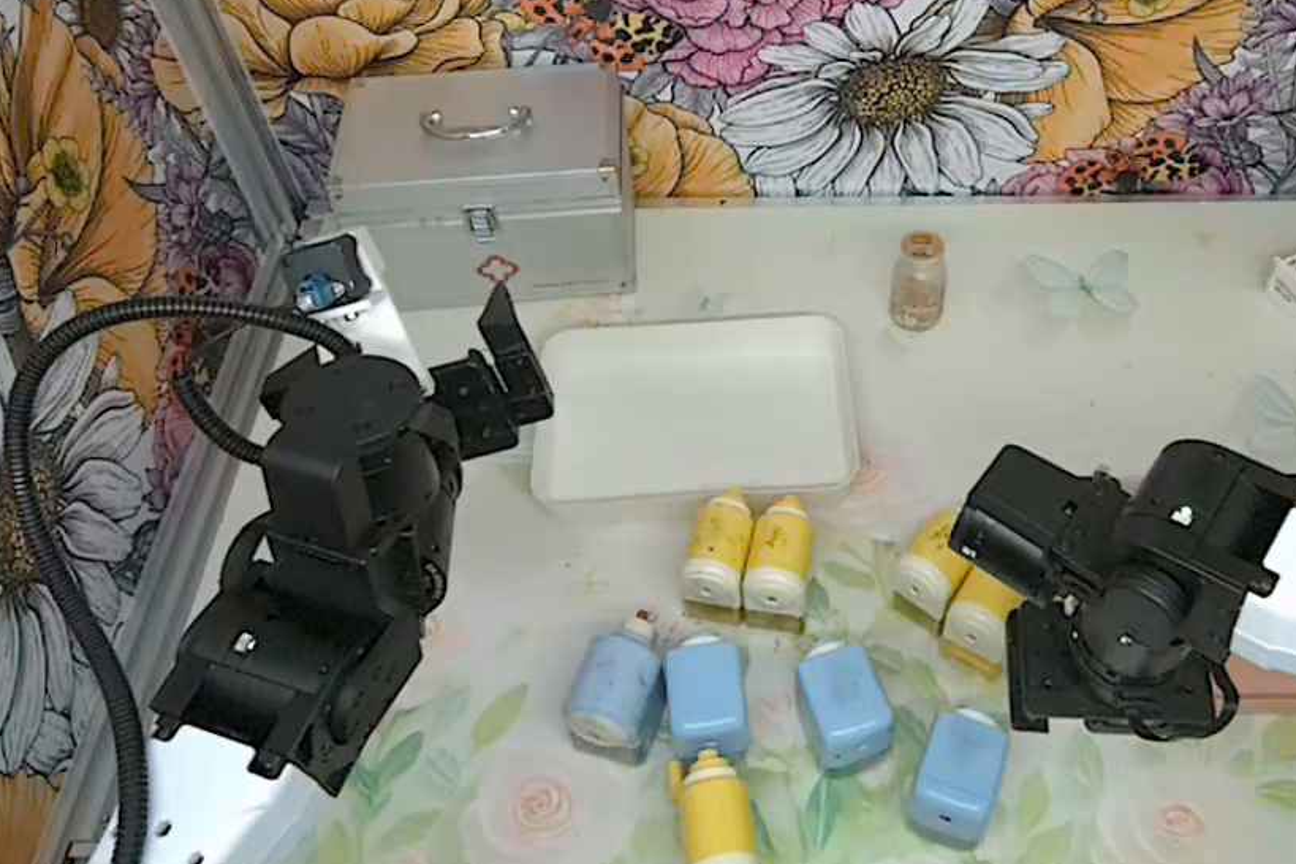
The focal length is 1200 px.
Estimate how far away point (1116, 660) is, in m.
0.596
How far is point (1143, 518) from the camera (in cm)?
52.1
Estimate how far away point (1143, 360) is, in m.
1.138
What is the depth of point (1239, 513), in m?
0.515
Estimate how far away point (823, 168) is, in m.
1.252
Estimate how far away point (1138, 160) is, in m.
1.246
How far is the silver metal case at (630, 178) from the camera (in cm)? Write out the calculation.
True size ~ 21.3 cm
Opposite edges: (621, 67), (638, 290)
Apparent size = sqrt((638 - 621)**2 + (290 - 67)**2) = 224 px
Depth = focal length * true size / apparent size = 1200 * 21.3 / 224 = 114.1 cm
